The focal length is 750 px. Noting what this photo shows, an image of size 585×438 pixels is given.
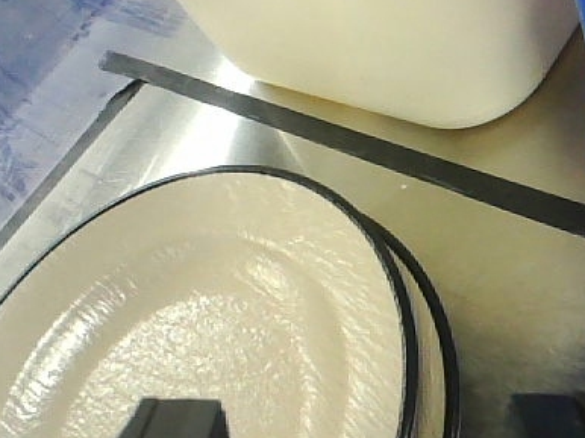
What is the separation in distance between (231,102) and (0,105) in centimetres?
21.7

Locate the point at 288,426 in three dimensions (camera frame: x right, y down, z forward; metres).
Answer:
(-0.001, 0.080, 0.285)

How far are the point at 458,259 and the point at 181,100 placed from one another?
0.24 metres

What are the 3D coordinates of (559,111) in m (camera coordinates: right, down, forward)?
(0.133, -0.054, 0.363)

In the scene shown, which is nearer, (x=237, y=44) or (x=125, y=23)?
(x=237, y=44)

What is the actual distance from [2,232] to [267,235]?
25.7 centimetres

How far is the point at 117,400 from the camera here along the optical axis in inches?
12.80

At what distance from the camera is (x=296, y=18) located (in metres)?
0.37

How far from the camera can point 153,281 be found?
1.134 feet

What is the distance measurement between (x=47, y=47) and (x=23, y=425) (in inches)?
14.61

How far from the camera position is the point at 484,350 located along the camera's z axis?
30.6cm

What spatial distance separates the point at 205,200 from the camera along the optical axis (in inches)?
13.32

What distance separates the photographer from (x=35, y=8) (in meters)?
0.67

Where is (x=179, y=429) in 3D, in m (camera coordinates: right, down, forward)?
(-0.015, 0.028, 0.100)

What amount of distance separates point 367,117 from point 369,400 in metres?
0.20

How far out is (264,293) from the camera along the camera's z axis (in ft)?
1.04

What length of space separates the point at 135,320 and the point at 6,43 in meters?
0.39

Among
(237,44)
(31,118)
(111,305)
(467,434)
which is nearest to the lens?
(467,434)

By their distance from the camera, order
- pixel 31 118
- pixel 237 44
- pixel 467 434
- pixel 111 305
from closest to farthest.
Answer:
pixel 467 434, pixel 111 305, pixel 237 44, pixel 31 118

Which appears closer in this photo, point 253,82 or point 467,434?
point 467,434

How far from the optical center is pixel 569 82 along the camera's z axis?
1.219ft

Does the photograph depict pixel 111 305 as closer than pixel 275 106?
Yes

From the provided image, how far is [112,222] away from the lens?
0.35m
